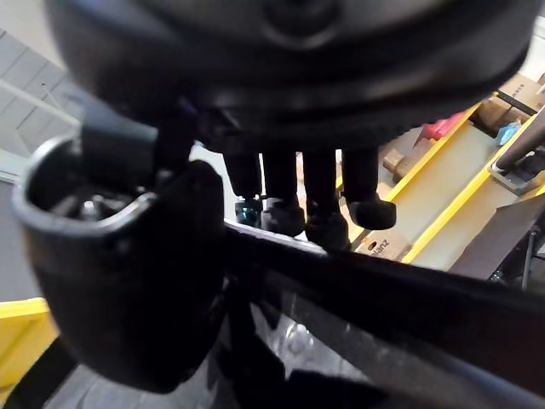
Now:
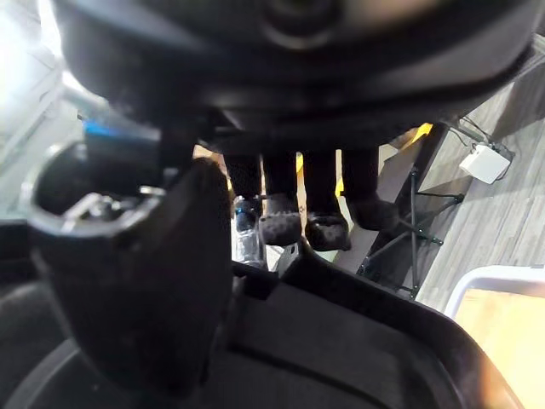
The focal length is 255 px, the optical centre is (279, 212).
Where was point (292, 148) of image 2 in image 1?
on the gripper
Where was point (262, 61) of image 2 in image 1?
on the gripper
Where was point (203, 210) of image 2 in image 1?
on the gripper
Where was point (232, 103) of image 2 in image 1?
on the gripper
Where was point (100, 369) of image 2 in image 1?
on the gripper
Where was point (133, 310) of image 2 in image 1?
on the gripper
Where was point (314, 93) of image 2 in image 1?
on the gripper
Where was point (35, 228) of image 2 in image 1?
on the gripper
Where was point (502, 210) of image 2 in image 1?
out of view
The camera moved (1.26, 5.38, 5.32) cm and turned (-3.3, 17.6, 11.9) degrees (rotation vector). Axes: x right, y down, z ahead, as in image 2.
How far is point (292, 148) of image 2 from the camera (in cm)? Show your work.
Same point in image 1: it moves with the camera, so can't triangulate
Depth by eye ≈ 6.8 cm
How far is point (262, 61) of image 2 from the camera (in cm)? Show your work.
Same point in image 1: it moves with the camera, so can't triangulate
Depth by eye ≈ 4.4 cm
